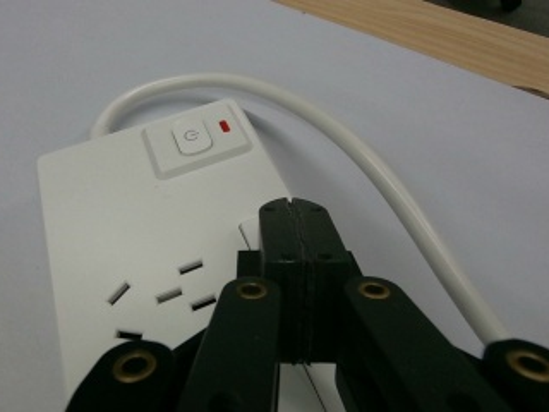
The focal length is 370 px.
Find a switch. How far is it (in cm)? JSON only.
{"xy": [189, 133], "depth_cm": 14.8}
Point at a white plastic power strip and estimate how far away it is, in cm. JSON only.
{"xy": [155, 193], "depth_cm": 13.4}
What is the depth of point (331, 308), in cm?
7.7
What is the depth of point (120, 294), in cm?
11.4
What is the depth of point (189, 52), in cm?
22.1
